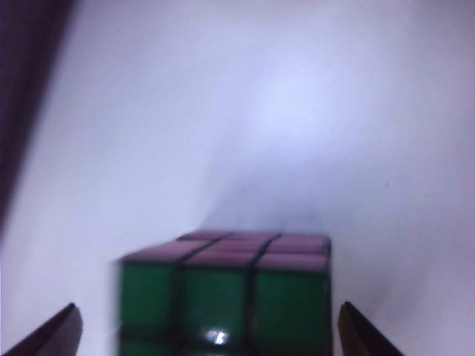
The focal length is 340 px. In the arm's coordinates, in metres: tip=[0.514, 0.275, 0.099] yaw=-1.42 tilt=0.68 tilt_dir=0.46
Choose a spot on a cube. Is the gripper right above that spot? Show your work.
Cube: pixel (223, 293)
Where the gripper would land: (210, 308)
Error right in the picture ≈ 0.008 m
Error up in the picture ≈ 0.008 m
Picture right, in the arm's axes = (cos(yaw), sin(yaw)) = (cos(-1.42), sin(-1.42)) = (0.150, -0.989)
Picture up, in the arm's axes = (-sin(yaw), cos(yaw)) = (0.989, 0.150)
Move = error right * picture right + error up * picture up = 0.008 * (0.150, -0.989) + 0.008 * (0.989, 0.150) = (0.009, -0.007) m
Goal = tip + move = (0.514, 0.275) + (0.009, -0.007) = (0.523, 0.268) m
Length of the move = sqrt(0.009^2 + (-0.007)^2) = 0.011 m
Lined up (within 0.02 m)? 0.011 < 0.02, so yes
